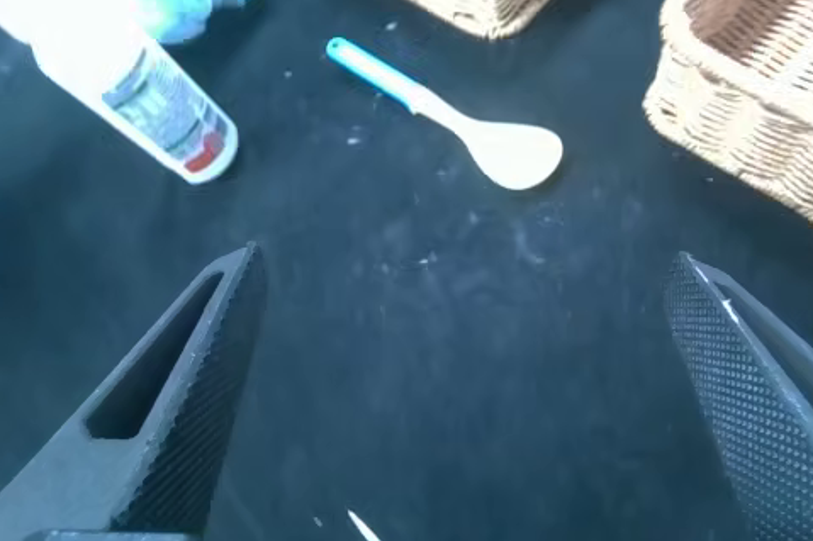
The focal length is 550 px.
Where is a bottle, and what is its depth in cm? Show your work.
Location: (97, 53)
Opposite edges: (79, 100), (146, 35)
Size in pixels = sqrt((146 - 79)^2 + (100 - 35)^2) = 93 px
True size: about 5.0 cm
Distance from the camera = focal length * true size / size in pixels = 550 * 5.0 / 93 = 29.6 cm
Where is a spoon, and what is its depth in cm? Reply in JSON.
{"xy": [516, 151], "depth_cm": 32.1}
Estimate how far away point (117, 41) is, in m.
0.281
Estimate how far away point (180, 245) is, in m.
0.369
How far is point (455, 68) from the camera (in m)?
0.358
